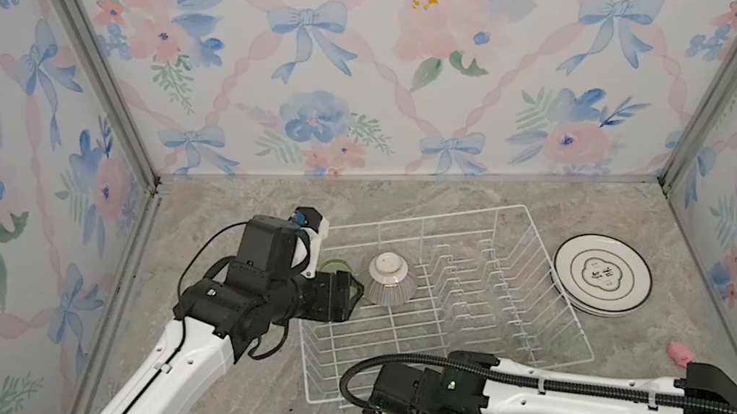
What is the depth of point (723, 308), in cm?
108.0
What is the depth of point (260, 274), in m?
0.60
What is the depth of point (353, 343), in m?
0.97
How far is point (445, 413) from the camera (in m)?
0.56
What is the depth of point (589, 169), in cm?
125.6
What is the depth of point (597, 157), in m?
1.23
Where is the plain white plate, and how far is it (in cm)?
(599, 274), 103.3 cm
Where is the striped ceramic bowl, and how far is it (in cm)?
(389, 284), 97.0 cm
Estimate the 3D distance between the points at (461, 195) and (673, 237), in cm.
44.8
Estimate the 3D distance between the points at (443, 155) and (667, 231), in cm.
49.9
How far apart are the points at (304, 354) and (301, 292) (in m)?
0.20
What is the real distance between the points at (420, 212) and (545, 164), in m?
0.32
